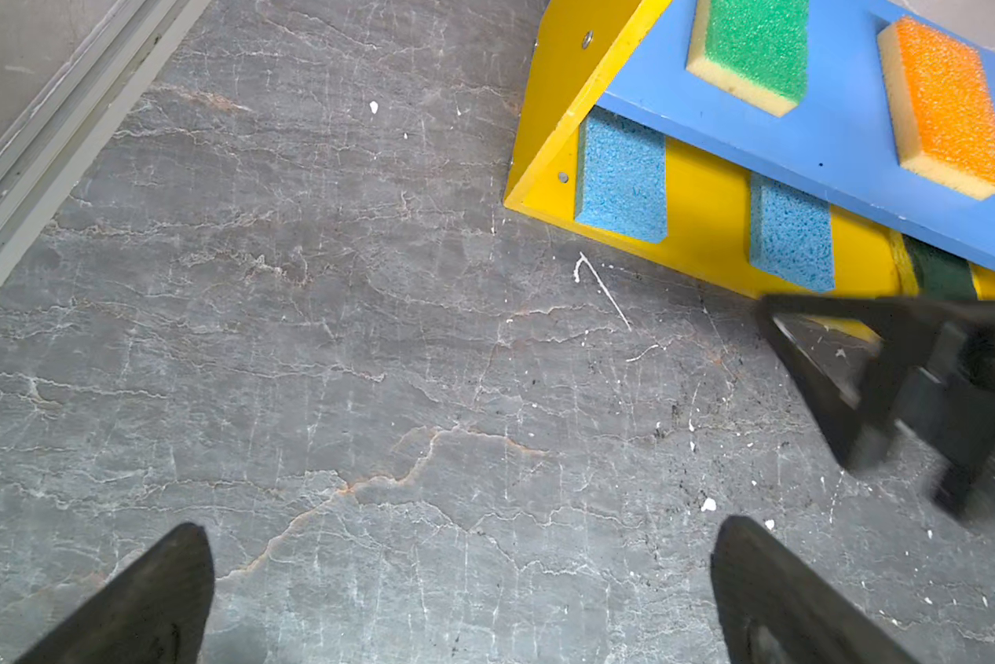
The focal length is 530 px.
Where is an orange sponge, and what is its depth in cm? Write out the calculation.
Location: (950, 145)
Opposite edges: (918, 22), (962, 192)
Size in pixels = sqrt((962 - 918)**2 + (192 - 22)**2) = 176 px
Actual size ~ 12.1 cm
Depth = focal length * actual size / size in pixels = 530 * 12.1 / 176 = 36.4 cm
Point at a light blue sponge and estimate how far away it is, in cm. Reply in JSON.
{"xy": [620, 171], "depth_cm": 43.4}
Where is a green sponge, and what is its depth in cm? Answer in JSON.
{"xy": [746, 56], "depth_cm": 31.5}
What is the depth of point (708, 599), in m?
0.358
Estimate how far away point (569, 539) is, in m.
0.348
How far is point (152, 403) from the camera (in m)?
0.311
